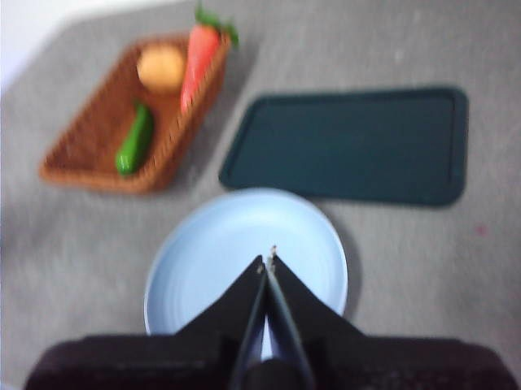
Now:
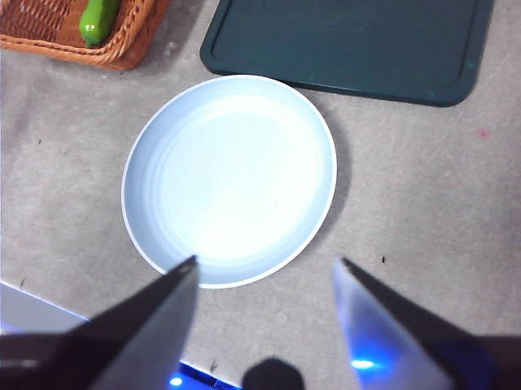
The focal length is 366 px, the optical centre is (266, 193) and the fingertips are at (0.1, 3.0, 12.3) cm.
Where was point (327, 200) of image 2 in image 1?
[341, 297]
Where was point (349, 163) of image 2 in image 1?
[359, 263]
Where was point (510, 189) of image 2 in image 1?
[515, 279]
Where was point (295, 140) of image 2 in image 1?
[307, 245]
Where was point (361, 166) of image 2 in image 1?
[371, 264]
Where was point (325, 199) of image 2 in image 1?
[338, 296]
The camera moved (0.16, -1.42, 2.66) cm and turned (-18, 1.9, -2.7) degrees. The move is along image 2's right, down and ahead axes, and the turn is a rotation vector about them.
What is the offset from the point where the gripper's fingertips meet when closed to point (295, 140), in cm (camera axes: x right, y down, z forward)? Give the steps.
Match in image 1: (307, 245)
Lens distortion: small
Without the rotation = (307, 245) rotated by (18, -1.9, 2.7) degrees = (295, 131)
Disparity in y = 131 - 140 = -9 px, too small to triangulate
Estimated depth ≈ 33.9 cm
Right of the camera = (x - centre x) * depth / focal length = (295 - 266) * 33.9 / 366 = 2.7 cm
Down from the camera = (y - centre y) * depth / focal length = (140 - 193) * 33.9 / 366 = -4.9 cm
Offset = (right, down, depth) - fingertips = (2.7, -4.9, 33.9) - (0.1, 3.0, 12.3) = (2.6, -7.9, 21.6) cm
Would closing now pinch that exact spot? no
